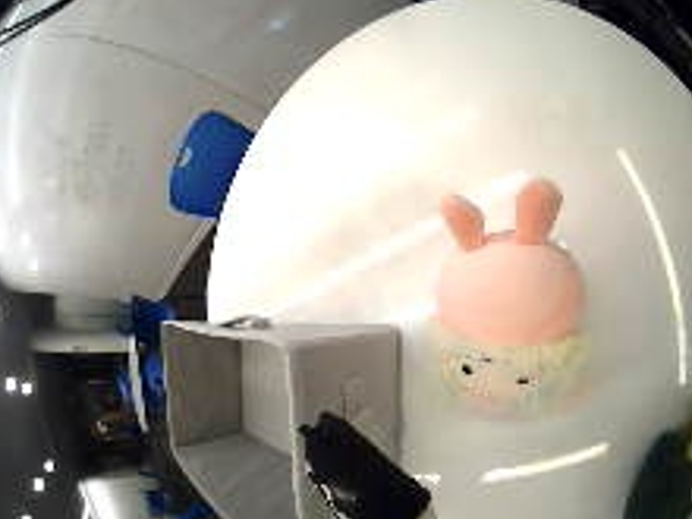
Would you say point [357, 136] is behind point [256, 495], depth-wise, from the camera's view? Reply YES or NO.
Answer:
YES
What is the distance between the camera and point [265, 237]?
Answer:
43.2cm
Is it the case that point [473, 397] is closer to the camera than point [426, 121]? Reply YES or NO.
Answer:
YES
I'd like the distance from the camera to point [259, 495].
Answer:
19.5cm
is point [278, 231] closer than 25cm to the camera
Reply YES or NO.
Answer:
NO
